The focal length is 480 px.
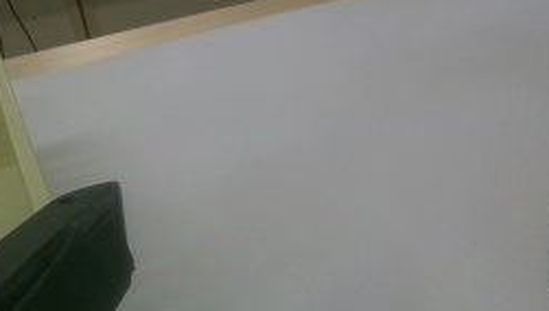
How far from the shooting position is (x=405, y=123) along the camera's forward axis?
326 millimetres

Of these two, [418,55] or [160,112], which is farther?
[418,55]

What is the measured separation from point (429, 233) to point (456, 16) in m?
0.321

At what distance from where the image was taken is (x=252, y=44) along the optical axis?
432 mm

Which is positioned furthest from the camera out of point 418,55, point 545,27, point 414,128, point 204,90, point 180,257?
point 545,27

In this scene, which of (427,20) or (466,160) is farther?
(427,20)

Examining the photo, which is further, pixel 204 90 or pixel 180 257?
pixel 204 90

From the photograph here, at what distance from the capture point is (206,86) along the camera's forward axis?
37.3 centimetres

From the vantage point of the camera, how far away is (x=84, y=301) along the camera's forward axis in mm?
76

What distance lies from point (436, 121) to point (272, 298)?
0.604ft

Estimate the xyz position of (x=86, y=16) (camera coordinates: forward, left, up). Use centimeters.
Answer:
(143.9, 55.5, 41.0)

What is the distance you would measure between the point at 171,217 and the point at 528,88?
0.940ft

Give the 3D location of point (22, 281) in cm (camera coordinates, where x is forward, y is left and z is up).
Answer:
(6.4, 3.4, -1.7)

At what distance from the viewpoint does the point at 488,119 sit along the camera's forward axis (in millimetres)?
329

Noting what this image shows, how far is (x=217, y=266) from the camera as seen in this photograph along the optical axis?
229 millimetres

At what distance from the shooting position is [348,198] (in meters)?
0.265

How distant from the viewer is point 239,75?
38.7cm

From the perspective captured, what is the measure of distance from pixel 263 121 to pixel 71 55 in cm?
24.2

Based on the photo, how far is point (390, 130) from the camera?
32.0cm

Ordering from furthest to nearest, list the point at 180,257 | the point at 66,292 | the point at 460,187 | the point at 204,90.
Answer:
the point at 204,90
the point at 460,187
the point at 180,257
the point at 66,292

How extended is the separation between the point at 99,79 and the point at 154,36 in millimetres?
135

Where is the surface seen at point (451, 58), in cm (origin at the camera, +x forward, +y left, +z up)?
(40.8, -15.4, 8.4)

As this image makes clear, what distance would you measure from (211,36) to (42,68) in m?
0.156
